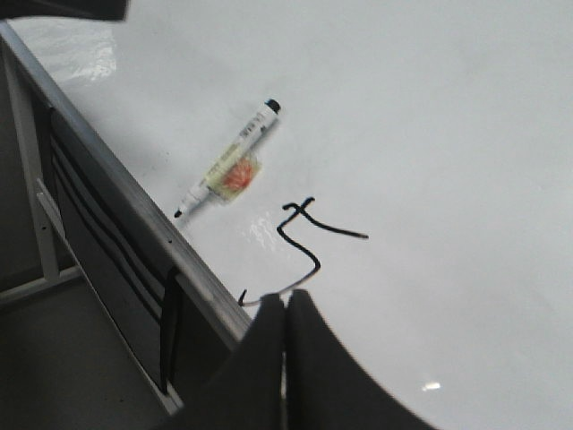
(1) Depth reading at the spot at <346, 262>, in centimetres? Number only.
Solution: 31.9
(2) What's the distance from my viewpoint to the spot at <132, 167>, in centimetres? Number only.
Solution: 44.3
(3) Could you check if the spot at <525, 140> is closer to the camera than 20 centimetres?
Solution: No.
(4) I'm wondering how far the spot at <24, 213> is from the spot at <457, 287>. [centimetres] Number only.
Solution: 108.5
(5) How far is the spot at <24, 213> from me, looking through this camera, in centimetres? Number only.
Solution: 106.8
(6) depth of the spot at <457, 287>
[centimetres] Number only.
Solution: 28.3
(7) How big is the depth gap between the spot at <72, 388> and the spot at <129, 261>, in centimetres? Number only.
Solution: 52.2
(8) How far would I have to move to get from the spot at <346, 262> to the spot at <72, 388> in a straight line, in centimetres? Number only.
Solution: 107.0
